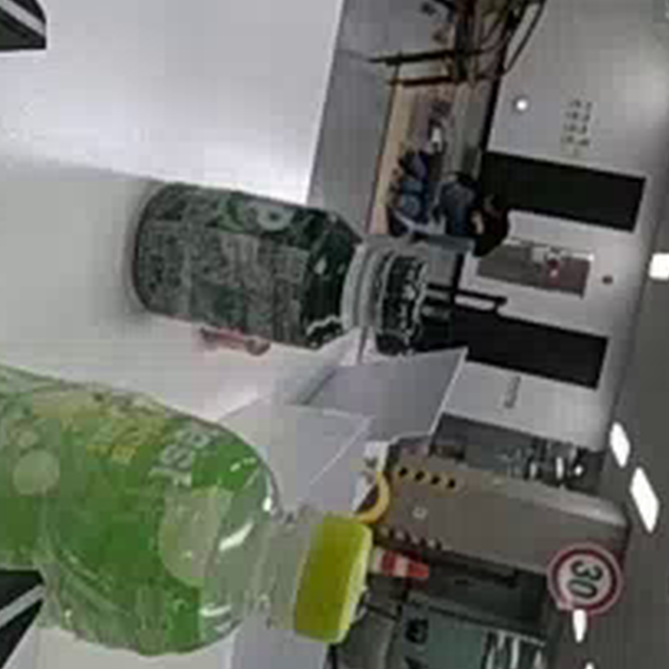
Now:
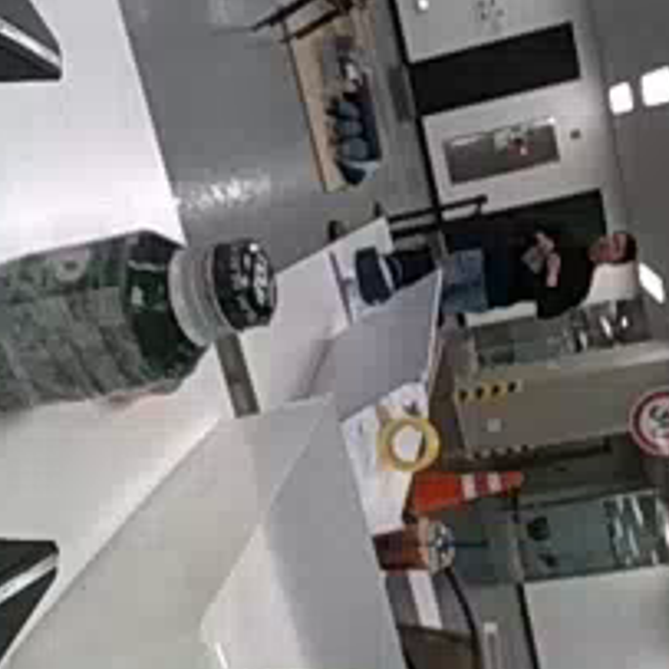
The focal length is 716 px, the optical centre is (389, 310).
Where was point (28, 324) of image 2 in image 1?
[212, 247]
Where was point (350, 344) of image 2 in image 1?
[352, 381]
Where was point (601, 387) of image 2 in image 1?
[534, 521]
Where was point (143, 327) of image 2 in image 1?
[316, 294]
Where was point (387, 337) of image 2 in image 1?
[386, 389]
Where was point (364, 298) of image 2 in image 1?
[379, 344]
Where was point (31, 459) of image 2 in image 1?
[138, 360]
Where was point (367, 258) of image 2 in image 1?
hidden
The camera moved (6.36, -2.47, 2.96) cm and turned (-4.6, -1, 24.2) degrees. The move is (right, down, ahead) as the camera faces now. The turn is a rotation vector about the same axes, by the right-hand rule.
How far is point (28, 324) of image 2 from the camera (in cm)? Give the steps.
Same point in image 1: (212, 247)
Lens distortion: small
Corrected for the turn = (212, 247) rotated by (4.6, 1, -24.2) degrees = (202, 267)
Disparity in x = 202 - 28 = 174 px
Pixels from centre = 202 - 389 = -187 px
Depth = (focal length * move right - pixels from centre * move ahead) / disparity = (716 * 6.36 - (-187) * 2.96) / 174 = (4553.76 - (-553.52)) / 174 = 5107.28 / 174 = 29.4 cm
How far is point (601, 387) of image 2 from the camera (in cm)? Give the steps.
Same point in image 1: (534, 521)
Lens distortion: small
Corrected for the turn = (534, 521) rotated by (4.6, 1, -24.2) degrees = (605, 383)
Disparity in x = 605 - 601 = 4 px, too small to triangulate
Depth by eye ≈ 766.7 cm
